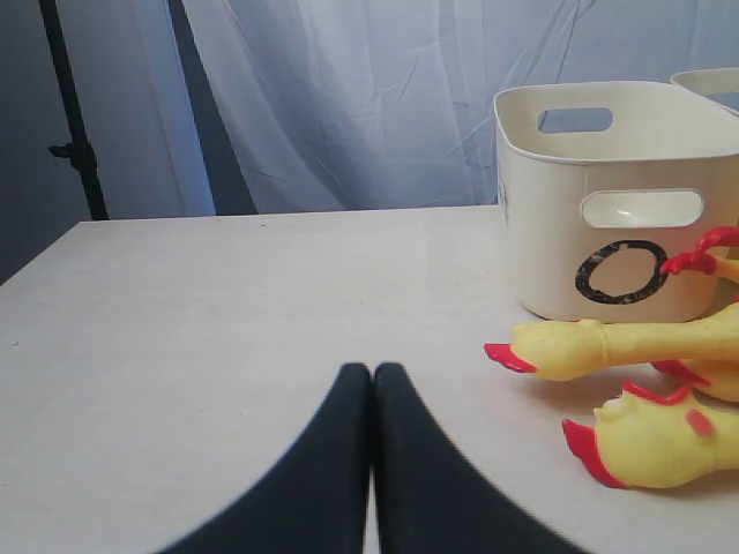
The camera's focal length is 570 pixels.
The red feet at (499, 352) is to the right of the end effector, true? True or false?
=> True.
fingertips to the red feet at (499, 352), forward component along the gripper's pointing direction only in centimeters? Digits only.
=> 23.4
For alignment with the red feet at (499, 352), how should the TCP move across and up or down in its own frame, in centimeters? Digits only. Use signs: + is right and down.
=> [8.6, 12.7]
